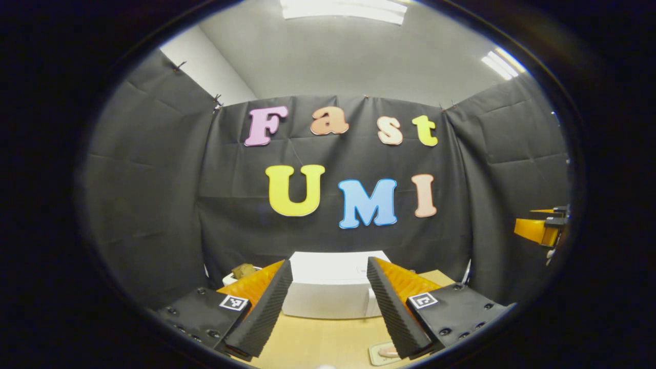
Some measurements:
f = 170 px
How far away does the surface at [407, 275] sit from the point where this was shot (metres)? 0.10 metres from the camera.
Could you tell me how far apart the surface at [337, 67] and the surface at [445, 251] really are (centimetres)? Roughly 252 centimetres.
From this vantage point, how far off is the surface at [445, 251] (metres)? 0.86 metres, roughly.
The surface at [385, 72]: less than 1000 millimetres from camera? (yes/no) no
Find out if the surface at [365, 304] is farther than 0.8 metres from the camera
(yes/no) no
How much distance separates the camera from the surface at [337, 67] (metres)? The camera is 1.59 metres from the surface at [337, 67].
